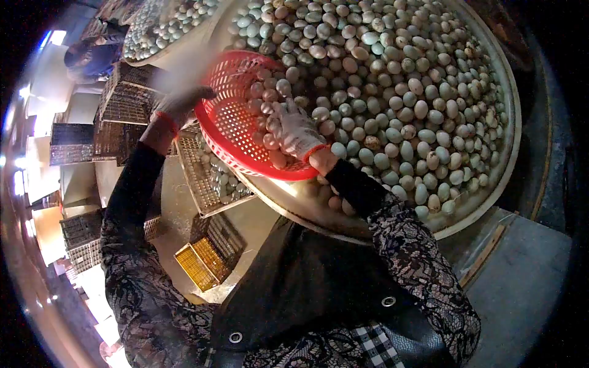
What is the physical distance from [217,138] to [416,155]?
20.39 inches

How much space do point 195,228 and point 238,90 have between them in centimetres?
138.3

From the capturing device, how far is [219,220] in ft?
4.79

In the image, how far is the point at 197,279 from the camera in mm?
1418

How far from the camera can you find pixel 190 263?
144.2cm

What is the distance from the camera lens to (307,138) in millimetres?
368

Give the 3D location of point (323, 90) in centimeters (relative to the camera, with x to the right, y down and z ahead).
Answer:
(9.2, -27.4, 46.5)

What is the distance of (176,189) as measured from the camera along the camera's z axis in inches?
59.36

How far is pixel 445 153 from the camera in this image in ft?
1.18

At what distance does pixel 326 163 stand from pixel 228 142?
243mm

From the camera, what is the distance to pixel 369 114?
1.499ft

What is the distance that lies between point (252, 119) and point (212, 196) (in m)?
0.52

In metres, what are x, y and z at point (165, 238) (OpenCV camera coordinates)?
(-1.329, 0.529, 1.614)

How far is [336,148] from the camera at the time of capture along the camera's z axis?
454 mm

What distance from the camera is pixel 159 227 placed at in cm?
158.0

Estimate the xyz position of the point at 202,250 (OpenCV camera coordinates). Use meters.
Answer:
(-0.761, 0.530, 1.426)
